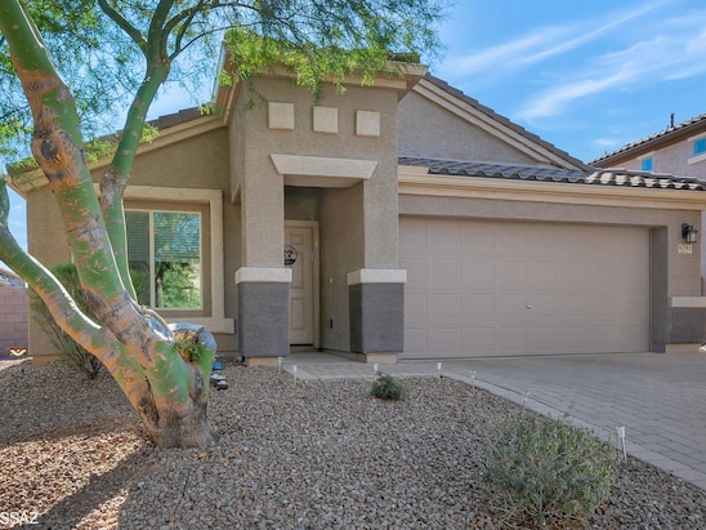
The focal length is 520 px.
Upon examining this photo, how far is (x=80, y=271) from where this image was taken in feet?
10.7

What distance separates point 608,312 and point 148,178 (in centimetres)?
874

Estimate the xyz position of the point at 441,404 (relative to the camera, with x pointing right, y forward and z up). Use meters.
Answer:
(0.93, 5.49, -1.47)

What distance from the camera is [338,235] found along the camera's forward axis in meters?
8.92

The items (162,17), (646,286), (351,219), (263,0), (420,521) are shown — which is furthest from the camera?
(646,286)

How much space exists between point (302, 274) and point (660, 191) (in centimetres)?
683

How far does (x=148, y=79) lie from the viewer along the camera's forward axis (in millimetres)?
4571

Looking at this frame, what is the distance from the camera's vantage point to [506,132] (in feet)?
38.9

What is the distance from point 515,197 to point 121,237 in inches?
272

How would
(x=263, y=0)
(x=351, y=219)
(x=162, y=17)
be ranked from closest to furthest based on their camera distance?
(x=162, y=17)
(x=263, y=0)
(x=351, y=219)

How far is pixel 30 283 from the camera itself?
3.57m

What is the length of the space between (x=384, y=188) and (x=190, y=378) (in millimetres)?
4790

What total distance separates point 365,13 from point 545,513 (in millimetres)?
5012

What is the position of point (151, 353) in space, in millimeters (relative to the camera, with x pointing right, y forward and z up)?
(-1407, 3563, -620)

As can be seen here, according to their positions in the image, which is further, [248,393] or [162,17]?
[248,393]

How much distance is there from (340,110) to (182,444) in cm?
546

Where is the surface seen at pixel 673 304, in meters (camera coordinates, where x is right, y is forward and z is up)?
(5.98, 9.81, -0.75)

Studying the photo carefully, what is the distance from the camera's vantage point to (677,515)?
3297mm

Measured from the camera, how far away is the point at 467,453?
4113 millimetres

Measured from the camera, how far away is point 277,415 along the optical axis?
4.87 m

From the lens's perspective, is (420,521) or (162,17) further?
(162,17)

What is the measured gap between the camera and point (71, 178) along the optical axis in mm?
3096

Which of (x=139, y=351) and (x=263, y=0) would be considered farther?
(x=263, y=0)
